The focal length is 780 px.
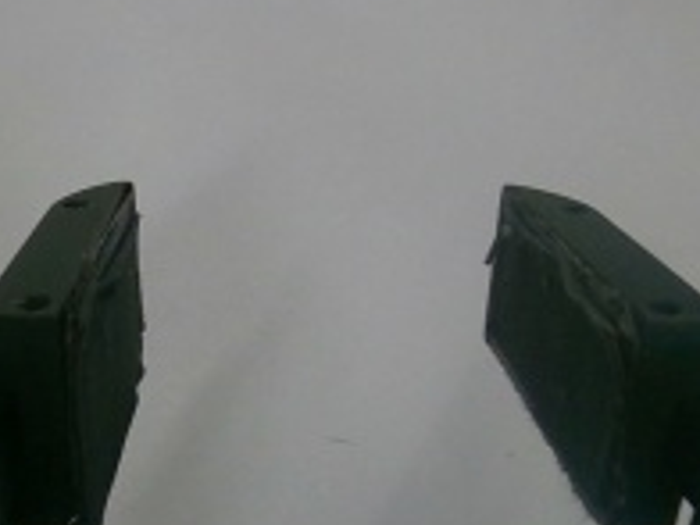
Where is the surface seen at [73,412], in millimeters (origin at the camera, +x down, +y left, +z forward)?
(15, 28, 77)

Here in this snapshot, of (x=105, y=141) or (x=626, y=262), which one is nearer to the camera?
(x=626, y=262)

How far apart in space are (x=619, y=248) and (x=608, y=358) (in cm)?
1.6

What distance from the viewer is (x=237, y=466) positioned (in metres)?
0.160

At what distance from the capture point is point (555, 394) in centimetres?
9.6

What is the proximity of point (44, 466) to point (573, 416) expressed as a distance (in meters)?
0.059

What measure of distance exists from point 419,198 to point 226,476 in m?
0.081

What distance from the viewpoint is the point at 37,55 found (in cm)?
18.2

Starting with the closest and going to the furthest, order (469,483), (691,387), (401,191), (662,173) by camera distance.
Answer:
(691,387) → (469,483) → (401,191) → (662,173)

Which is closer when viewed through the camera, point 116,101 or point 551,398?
point 551,398

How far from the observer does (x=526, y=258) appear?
0.336ft

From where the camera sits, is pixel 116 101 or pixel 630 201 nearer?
pixel 116 101

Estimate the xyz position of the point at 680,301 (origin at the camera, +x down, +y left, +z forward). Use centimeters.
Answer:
(0.4, -3.3, 8.3)

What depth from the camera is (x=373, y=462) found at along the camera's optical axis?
0.550ft

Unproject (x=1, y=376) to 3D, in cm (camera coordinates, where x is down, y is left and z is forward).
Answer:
(1.2, 3.5, 7.5)

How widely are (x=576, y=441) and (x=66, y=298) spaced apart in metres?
0.059

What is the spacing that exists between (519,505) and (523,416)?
0.77 inches

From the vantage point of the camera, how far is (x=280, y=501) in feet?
0.525

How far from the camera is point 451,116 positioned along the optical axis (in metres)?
0.204

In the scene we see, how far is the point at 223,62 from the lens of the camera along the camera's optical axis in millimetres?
194

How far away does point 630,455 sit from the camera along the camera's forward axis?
0.274 ft

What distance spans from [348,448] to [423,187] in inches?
2.63

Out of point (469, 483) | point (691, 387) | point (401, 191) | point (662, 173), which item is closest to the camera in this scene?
point (691, 387)
